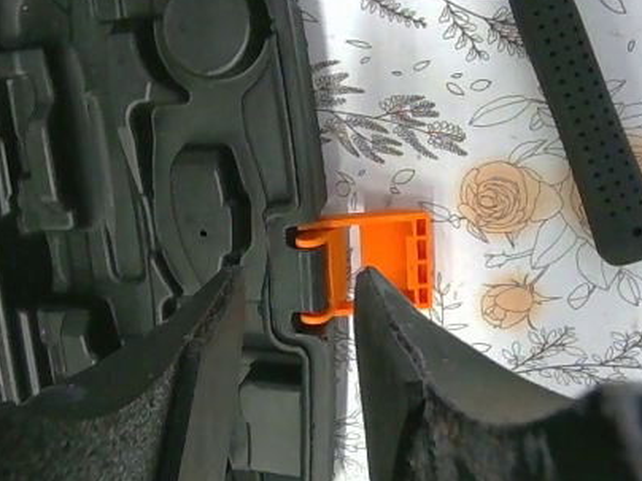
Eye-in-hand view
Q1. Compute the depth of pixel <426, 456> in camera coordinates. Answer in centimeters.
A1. The camera sees pixel <426, 456> at a depth of 6 cm.

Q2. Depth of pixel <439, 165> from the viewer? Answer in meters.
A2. The distance between the lens and pixel <439, 165> is 0.22 m.

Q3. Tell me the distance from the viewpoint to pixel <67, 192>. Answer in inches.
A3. Pixel <67, 192> has a depth from the camera of 10 in.

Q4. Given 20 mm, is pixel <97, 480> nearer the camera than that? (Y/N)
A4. N

